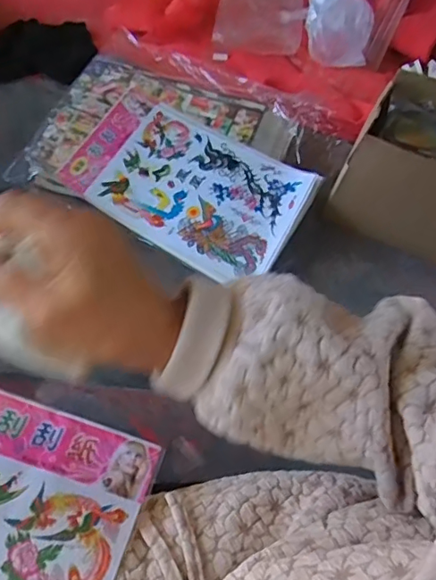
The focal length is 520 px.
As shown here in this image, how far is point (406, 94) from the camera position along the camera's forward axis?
0.588m

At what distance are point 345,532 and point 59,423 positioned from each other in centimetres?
20.3

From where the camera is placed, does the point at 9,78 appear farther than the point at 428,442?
Yes

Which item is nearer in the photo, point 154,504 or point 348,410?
point 348,410

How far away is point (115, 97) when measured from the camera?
0.697m

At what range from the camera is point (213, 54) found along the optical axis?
0.782 meters

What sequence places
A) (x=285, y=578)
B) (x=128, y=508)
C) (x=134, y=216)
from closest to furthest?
1. (x=285, y=578)
2. (x=128, y=508)
3. (x=134, y=216)

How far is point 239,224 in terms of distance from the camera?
63.4 cm

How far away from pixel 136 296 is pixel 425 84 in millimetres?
463

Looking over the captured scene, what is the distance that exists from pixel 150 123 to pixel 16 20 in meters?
0.275

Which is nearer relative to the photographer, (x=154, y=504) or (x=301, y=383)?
(x=301, y=383)

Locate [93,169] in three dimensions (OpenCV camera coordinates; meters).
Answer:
(-0.156, -0.150, 0.651)

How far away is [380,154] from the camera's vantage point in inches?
21.18

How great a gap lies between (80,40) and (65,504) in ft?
2.140

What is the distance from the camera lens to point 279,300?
27.1 centimetres

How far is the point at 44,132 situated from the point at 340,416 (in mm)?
565

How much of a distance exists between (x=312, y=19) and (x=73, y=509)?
2.305 feet

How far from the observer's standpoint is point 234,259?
62.0cm

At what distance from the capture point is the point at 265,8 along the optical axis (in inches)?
31.01

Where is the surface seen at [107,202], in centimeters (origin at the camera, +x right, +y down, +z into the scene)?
(-13.6, -10.9, 64.4)

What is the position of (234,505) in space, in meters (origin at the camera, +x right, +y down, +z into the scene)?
(0.011, 0.147, 0.354)

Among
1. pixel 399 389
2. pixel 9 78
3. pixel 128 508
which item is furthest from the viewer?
pixel 9 78

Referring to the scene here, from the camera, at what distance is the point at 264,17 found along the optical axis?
2.565 feet
